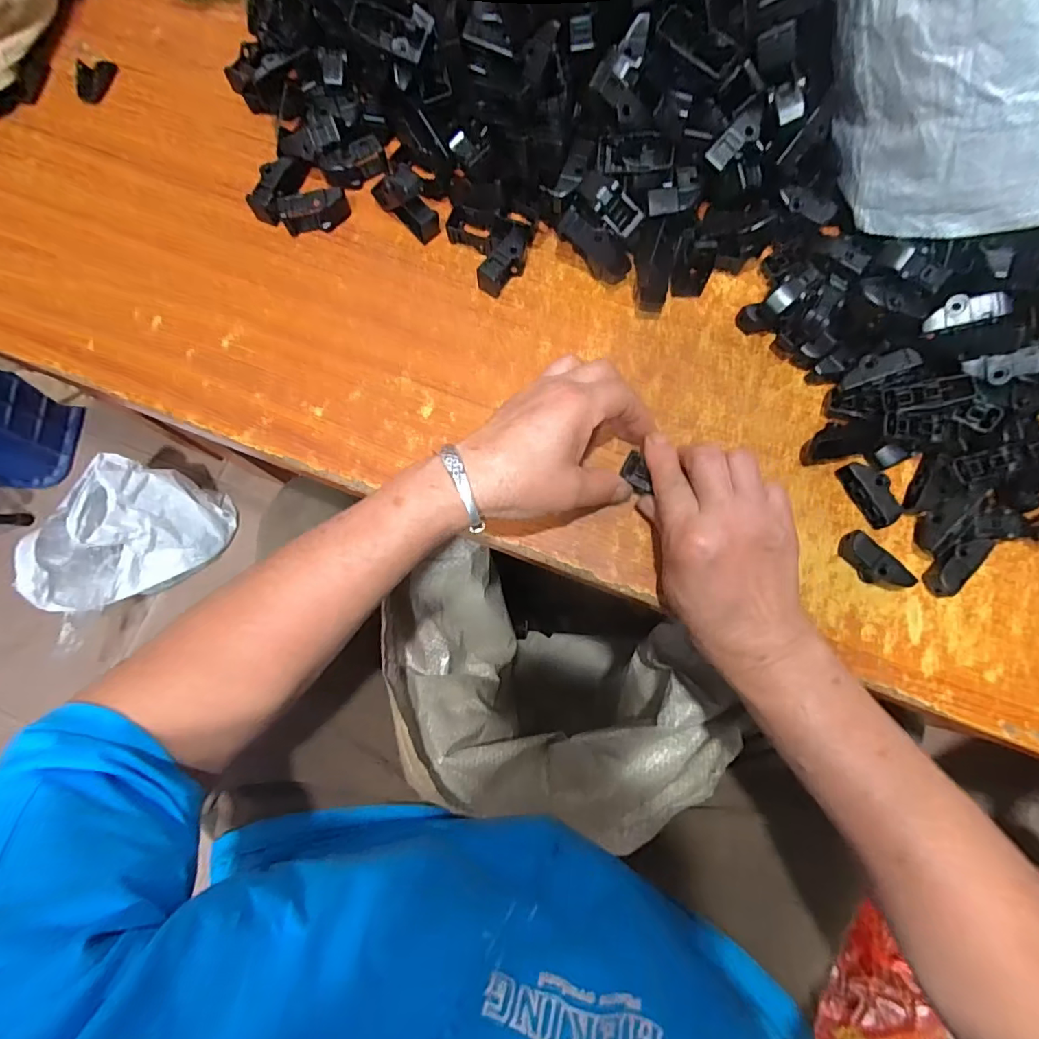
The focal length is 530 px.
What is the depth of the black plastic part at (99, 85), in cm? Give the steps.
Opposite edges: (97, 61), (97, 104)
Real span ≈ 3.6 cm
Apparent span = 104 − 61 = 43 px
Depth = focal length × real span / apparent span = 530 × 3.6 / 43 = 44.4 cm
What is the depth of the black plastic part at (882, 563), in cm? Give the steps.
Opposite edges: (843, 535), (906, 589)
Real span ≈ 5.3 cm
Apparent span = √((906 − 843)² + (589 − 535)²) = 83 px
Depth = focal length × real span / apparent span = 530 × 5.3 / 83 = 33.8 cm
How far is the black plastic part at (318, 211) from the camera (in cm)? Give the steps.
Opposite edges: (278, 217), (349, 205)
Real span ≈ 5.5 cm
Apparent span = √((349 − 278)² + (217 − 205)²) = 72 px
Depth = focal length × real span / apparent span = 530 × 5.5 / 72 = 40.5 cm
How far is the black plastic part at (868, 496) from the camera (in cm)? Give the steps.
Opposite edges: (851, 463), (892, 525)
Real span ≈ 4.9 cm
Apparent span = √((892 − 851)² + (525 − 463)²) = 74 px
Depth = focal length × real span / apparent span = 530 × 4.9 / 74 = 35.1 cm
